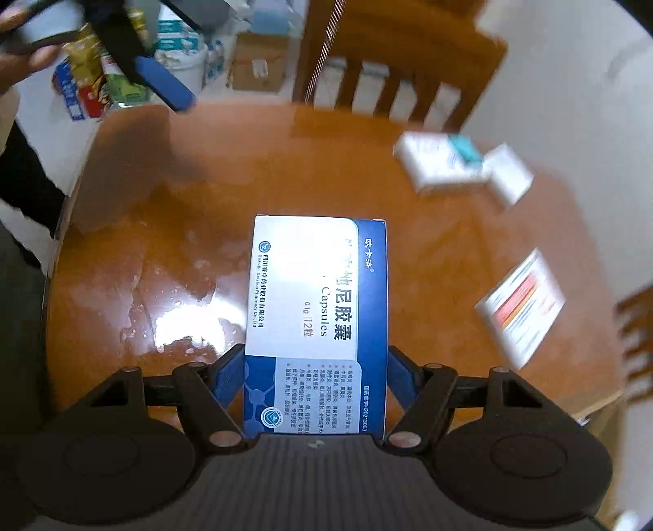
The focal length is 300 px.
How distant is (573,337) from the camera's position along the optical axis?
299 millimetres

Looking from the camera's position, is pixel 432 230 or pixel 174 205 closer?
pixel 174 205

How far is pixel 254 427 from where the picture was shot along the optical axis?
0.387 feet

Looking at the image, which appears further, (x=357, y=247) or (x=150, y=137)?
(x=150, y=137)

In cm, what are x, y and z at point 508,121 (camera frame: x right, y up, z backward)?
(98.8, 80.7, -119.0)

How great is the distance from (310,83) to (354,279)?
462mm

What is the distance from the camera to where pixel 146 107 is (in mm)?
258

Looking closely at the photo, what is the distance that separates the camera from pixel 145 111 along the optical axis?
0.255m

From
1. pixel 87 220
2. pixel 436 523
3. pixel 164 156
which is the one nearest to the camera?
pixel 436 523

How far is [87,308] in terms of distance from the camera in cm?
17.9

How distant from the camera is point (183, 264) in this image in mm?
211

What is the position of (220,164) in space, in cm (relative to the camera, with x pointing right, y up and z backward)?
(-8.7, 10.1, -25.0)

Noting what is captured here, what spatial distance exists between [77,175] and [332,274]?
0.271 m

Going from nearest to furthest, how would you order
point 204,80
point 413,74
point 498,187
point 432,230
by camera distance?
point 432,230, point 498,187, point 413,74, point 204,80

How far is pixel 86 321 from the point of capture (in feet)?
0.576

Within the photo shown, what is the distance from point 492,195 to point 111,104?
170.0 centimetres

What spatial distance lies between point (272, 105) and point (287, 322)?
271 mm

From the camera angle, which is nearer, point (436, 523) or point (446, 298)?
point (436, 523)

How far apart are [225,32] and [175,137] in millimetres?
1373

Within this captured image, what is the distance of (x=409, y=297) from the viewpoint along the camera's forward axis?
24.8cm

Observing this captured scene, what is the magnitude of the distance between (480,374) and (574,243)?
0.358 metres

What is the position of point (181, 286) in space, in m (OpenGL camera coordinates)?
(-0.098, -0.006, -0.205)

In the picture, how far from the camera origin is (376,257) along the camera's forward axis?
0.450 ft
